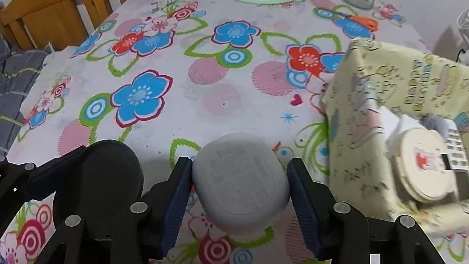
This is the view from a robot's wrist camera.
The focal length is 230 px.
Want the wooden headboard at 63,7 closer to the image centre? Push it from which side, right or left?
left
If you were aiming the camera, would you swing it right or left to put the wooden headboard at 63,7 dead centre?
left
